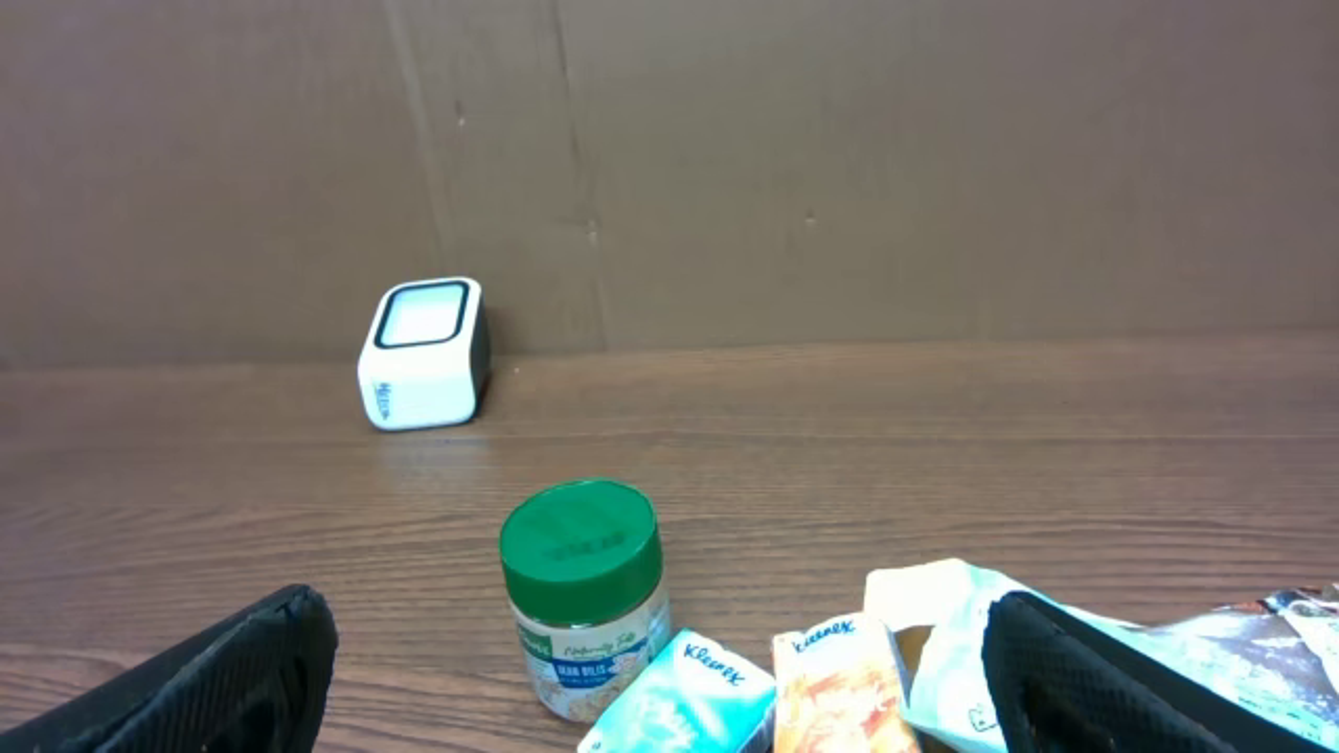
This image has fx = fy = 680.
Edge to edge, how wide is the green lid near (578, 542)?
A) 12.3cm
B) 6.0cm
B) 6.0cm
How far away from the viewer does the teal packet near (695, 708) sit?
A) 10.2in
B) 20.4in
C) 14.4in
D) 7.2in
A) 10.2in
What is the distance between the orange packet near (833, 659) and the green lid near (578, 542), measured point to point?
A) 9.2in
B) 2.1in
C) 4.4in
C) 4.4in
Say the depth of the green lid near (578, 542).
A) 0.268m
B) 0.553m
A) 0.268m
